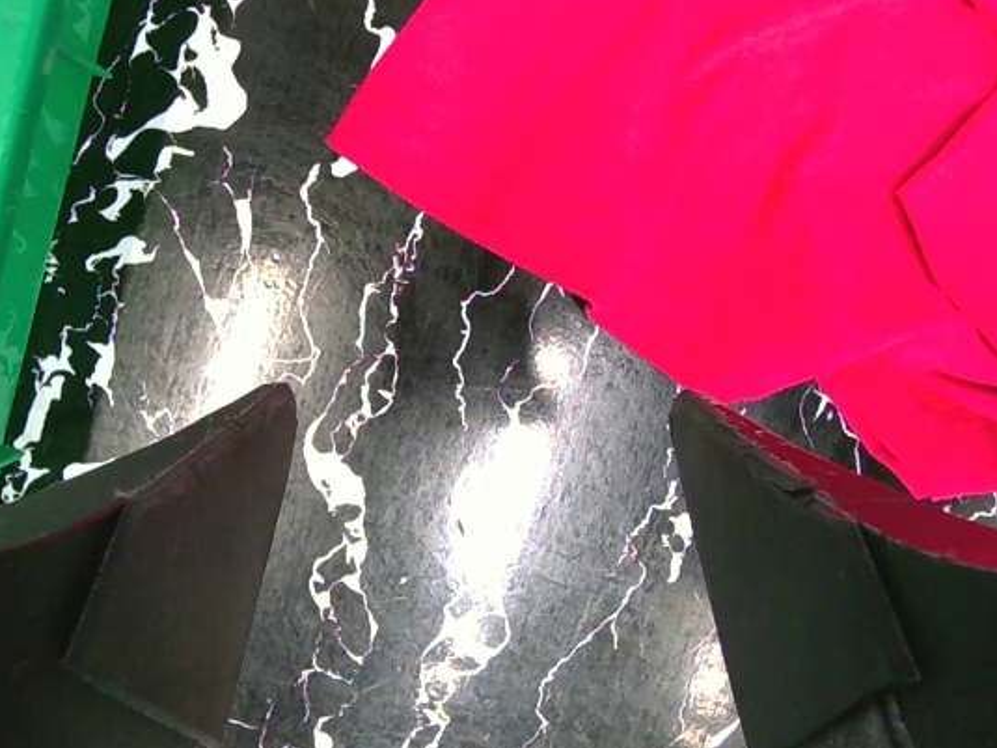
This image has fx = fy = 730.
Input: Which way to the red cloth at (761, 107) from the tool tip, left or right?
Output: Right
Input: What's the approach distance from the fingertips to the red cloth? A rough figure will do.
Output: 139 mm
